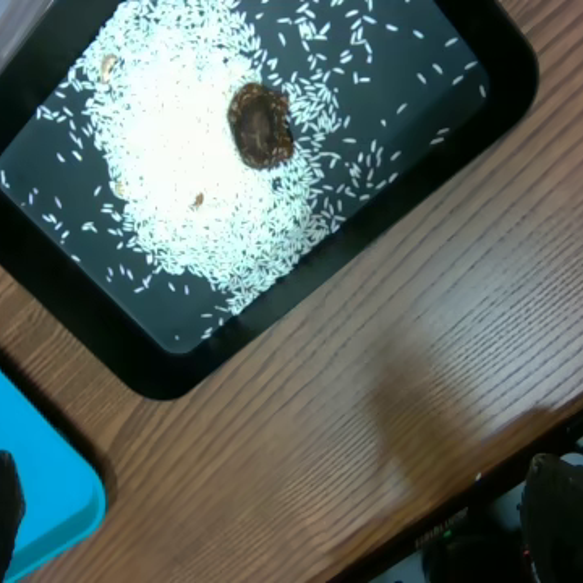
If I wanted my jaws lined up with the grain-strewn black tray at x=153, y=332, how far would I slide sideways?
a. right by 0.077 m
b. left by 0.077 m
b
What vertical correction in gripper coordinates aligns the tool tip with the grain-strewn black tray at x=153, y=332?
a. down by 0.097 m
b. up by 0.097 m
a
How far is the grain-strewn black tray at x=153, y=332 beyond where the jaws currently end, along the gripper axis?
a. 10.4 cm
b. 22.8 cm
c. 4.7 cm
b
